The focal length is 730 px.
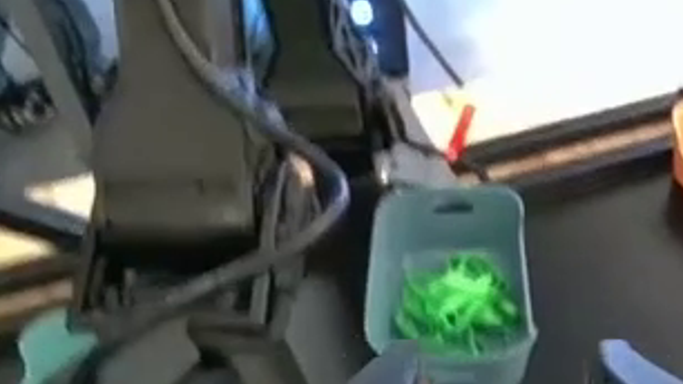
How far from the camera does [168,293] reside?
281 millimetres

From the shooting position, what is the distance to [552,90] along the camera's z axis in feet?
2.329

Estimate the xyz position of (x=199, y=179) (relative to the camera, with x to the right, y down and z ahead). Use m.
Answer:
(-0.051, -0.004, 0.279)

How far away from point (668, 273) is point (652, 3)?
7.816 feet

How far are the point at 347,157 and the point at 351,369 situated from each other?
15.5 cm

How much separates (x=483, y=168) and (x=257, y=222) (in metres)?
0.377

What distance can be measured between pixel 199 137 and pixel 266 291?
61 millimetres

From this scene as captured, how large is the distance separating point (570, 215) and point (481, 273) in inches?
4.53

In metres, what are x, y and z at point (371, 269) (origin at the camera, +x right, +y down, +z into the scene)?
(0.021, 0.052, 0.486)

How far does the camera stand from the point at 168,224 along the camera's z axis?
0.920 ft

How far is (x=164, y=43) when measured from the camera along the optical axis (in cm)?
27.9

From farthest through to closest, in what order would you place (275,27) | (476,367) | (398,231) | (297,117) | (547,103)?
1. (547,103)
2. (398,231)
3. (297,117)
4. (275,27)
5. (476,367)

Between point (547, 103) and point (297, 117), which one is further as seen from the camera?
point (547, 103)

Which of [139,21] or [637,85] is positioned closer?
[139,21]

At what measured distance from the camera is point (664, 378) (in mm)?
83

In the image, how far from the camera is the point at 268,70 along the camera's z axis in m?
0.477

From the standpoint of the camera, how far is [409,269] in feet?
1.747

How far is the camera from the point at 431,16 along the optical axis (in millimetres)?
2731

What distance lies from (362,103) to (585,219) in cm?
20.9

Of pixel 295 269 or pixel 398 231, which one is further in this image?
pixel 398 231

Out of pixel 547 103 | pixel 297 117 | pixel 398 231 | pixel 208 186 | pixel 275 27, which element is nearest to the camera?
pixel 208 186

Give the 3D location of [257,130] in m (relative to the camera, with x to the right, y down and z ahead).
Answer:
(-0.030, -0.022, 0.280)

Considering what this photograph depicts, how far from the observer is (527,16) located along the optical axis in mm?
2631
